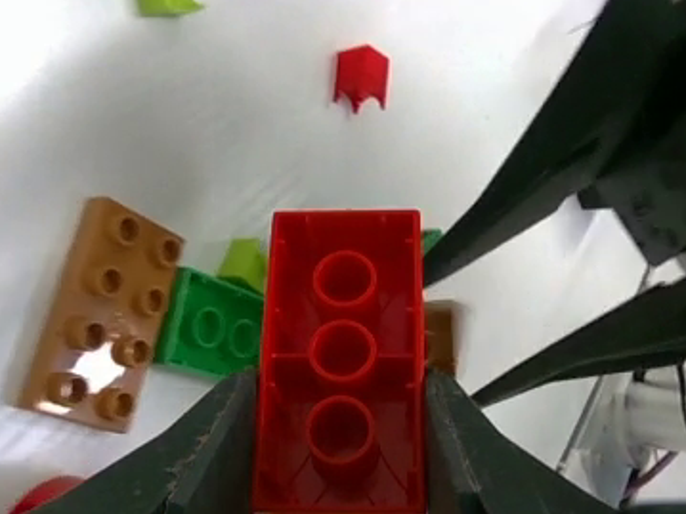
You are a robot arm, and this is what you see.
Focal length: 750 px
As seen in the photo, which lies farther from the camera: pixel [184, 178] or pixel [67, 480]? Answer: Pixel [184, 178] is more distant.
Pixel [132, 6] is how far from the camera? Answer: It's 0.239 m away.
Give me the depth of pixel [104, 302]. Answer: Approximately 0.218 m.
I'm trying to figure out how much farther back pixel [520, 20] is than pixel [180, 48]. Any idea? Answer: 0.207 m behind.
I want to know how far pixel [484, 247] is from the camera. Answer: It's roughly 0.248 m from the lens.
How far is it from pixel [484, 247] over to pixel [104, 302]? Answer: Estimated: 0.121 m.
